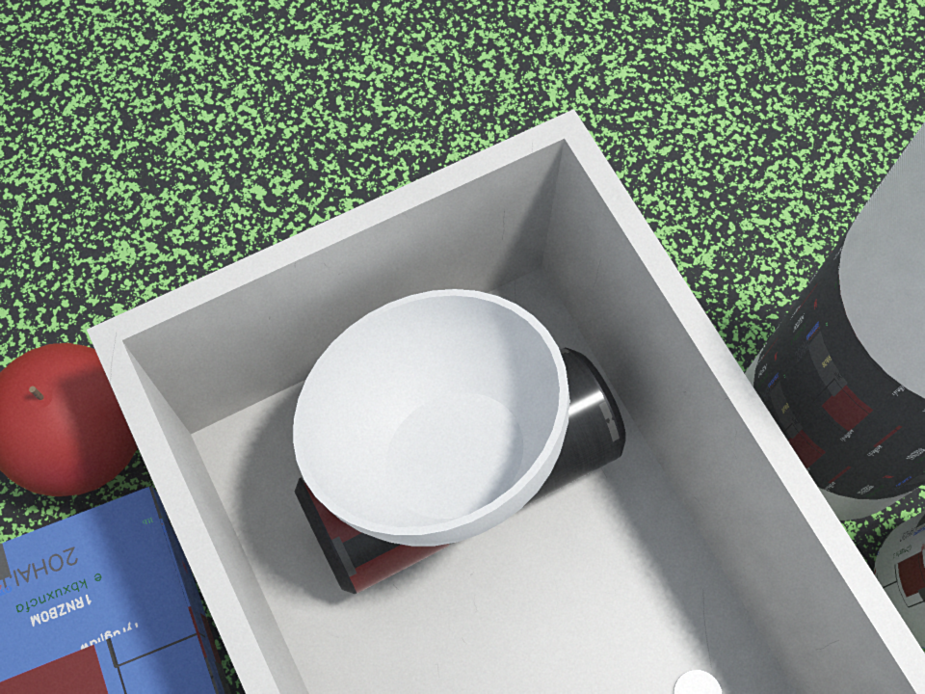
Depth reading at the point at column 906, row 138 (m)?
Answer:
0.581
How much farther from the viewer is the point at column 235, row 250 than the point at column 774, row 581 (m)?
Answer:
0.109
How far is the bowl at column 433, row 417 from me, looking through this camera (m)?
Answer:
0.464
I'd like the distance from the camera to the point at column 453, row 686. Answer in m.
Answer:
0.480
